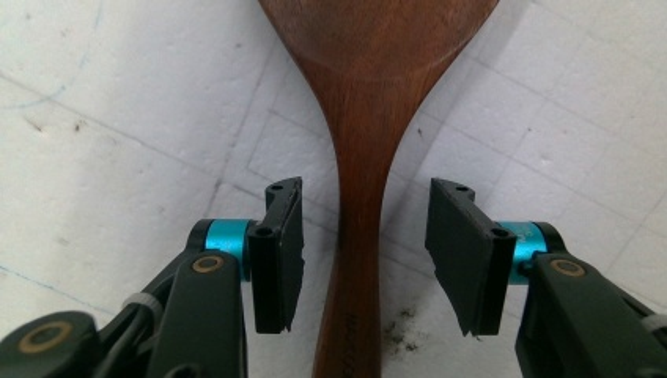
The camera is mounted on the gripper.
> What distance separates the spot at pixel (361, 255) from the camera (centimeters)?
8.8 cm
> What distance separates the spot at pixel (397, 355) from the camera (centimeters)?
12.0 cm
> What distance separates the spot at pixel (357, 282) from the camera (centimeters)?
8.9 cm
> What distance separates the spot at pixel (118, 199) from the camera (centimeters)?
11.1 cm
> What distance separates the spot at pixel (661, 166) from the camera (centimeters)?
10.2 cm
